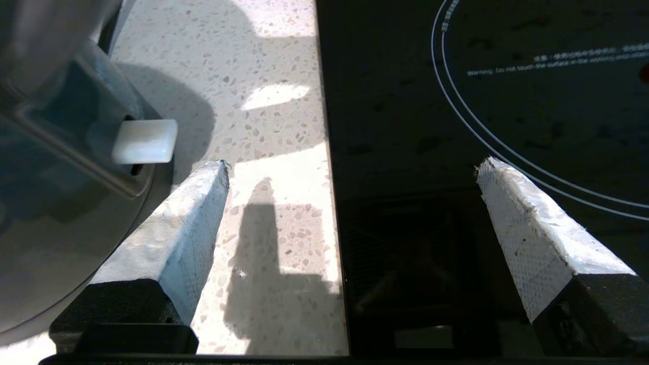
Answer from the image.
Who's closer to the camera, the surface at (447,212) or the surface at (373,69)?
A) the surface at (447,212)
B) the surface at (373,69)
A
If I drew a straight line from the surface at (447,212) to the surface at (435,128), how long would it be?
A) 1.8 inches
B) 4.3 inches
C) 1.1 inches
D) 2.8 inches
A
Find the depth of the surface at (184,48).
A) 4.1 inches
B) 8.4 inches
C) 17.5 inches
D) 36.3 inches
B
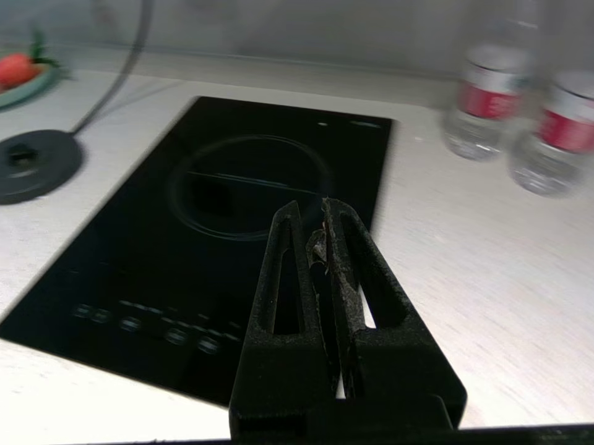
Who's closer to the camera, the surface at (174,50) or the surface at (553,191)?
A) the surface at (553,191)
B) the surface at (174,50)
A
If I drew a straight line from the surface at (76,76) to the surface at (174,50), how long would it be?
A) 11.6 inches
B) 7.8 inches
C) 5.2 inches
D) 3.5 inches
B
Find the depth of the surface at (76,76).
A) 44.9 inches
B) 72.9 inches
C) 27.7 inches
C
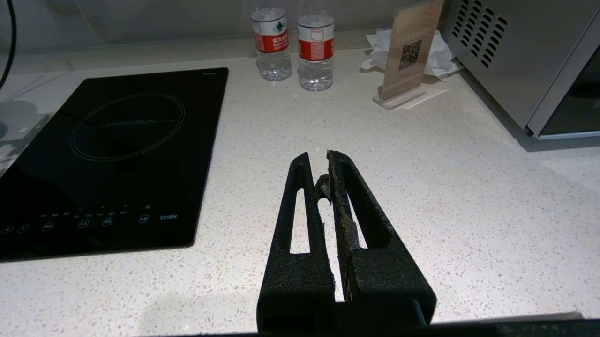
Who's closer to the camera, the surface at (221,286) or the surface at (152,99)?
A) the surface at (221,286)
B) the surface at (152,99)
A
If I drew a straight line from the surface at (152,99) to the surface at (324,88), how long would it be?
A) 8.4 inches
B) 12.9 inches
B
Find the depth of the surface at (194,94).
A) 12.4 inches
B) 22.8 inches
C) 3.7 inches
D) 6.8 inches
B
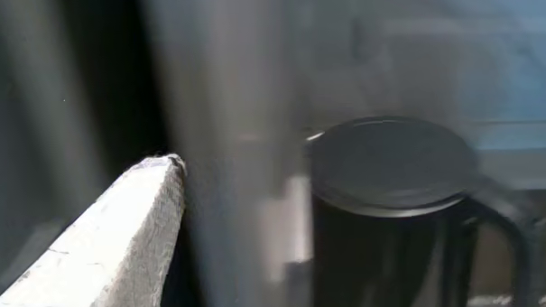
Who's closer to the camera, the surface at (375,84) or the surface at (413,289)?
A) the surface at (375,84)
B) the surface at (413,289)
B
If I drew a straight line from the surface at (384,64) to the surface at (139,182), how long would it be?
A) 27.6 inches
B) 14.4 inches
A
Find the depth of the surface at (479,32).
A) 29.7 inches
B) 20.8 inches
A
